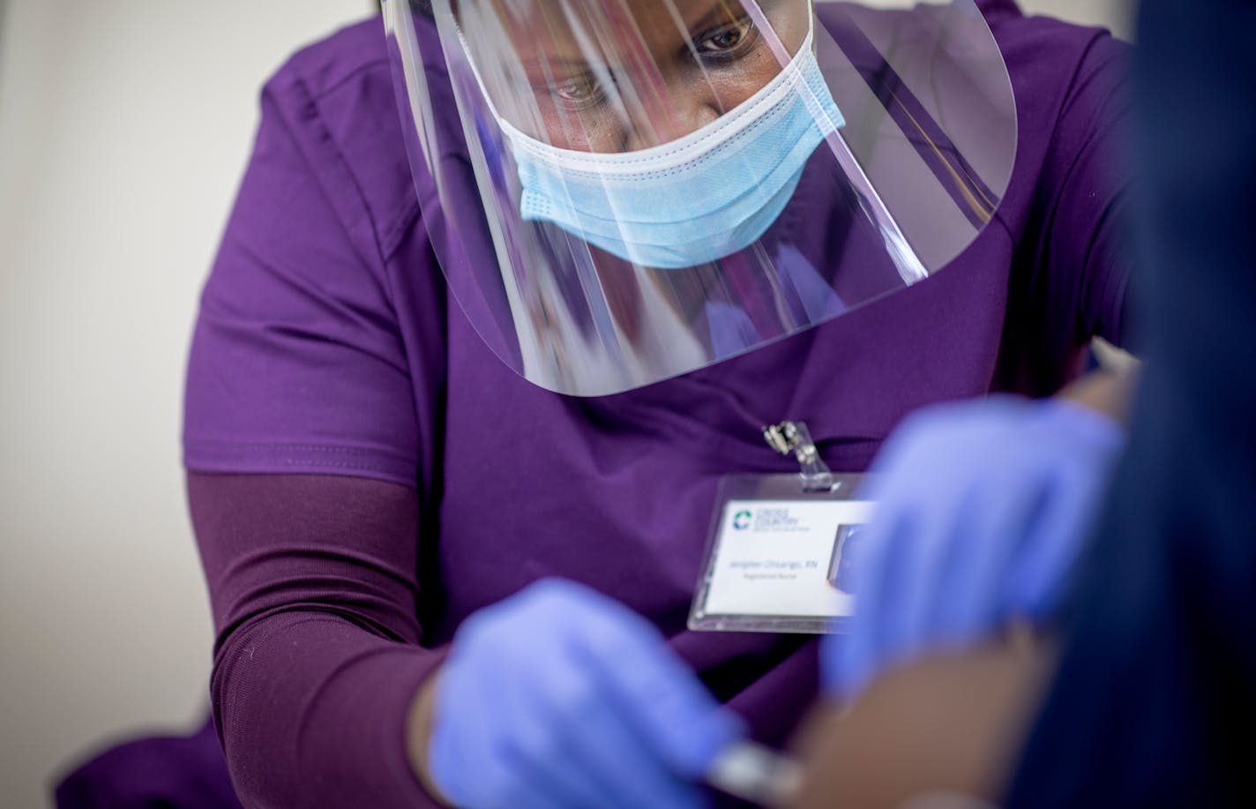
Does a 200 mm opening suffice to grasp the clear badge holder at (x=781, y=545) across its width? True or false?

true

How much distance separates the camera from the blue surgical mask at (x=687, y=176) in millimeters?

801

